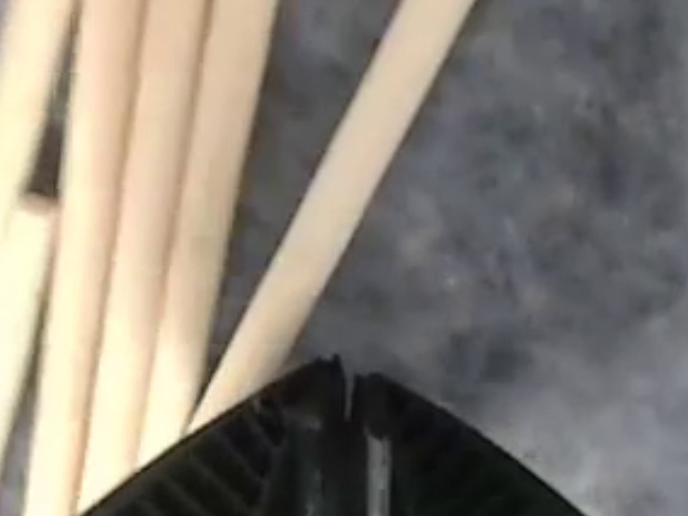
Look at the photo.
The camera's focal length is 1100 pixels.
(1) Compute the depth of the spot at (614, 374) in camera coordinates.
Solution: 12.1 centimeters
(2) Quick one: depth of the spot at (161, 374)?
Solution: 12.4 centimeters
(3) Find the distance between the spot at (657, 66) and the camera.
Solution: 10.3 centimeters
